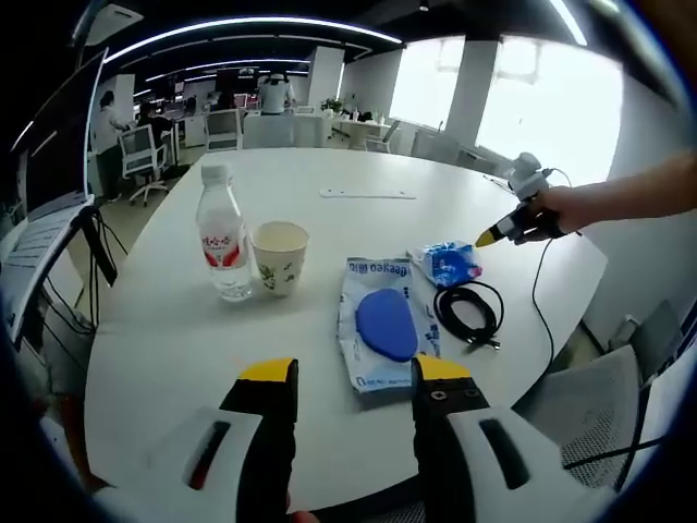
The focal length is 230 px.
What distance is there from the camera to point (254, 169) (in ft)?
2.249

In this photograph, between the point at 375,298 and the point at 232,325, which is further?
the point at 375,298

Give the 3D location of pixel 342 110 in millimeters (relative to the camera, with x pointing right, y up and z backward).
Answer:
(-208, 2386, -3125)

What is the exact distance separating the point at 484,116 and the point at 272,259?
3164 millimetres

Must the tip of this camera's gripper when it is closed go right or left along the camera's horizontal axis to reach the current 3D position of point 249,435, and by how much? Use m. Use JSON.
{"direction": "left", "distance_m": 0.029}

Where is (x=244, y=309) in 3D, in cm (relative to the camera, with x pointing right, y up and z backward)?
(-14.1, -6.4, -26.4)

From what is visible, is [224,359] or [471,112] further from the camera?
[471,112]

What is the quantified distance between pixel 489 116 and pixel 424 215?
2.740 metres

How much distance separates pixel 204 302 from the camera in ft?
0.841

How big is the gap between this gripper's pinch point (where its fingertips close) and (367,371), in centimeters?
11.6

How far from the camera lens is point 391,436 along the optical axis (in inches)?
6.81

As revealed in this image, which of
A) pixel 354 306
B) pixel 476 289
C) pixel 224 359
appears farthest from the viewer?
pixel 476 289

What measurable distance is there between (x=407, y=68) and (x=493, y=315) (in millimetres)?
4790

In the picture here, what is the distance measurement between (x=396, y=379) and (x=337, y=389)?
6.3cm

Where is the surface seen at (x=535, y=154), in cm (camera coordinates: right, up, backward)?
(196.0, 114.8, -172.9)

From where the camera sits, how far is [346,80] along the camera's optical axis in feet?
16.636

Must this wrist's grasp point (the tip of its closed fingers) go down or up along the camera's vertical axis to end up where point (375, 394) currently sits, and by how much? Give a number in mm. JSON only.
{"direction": "down", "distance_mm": 90}

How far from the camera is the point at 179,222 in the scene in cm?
38.4

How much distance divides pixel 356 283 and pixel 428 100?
3985mm

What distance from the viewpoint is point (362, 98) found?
188.18 inches

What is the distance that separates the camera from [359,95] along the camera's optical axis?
4.850 m

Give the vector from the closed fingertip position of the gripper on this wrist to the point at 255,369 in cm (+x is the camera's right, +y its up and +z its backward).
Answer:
(-4.3, 0.1, 3.6)

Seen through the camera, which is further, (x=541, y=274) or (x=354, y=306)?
(x=541, y=274)

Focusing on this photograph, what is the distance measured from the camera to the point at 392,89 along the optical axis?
3.738m

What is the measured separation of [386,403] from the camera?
202 millimetres

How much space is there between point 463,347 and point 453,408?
0.243m

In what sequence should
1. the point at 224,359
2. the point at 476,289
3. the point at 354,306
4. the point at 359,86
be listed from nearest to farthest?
the point at 224,359
the point at 354,306
the point at 476,289
the point at 359,86
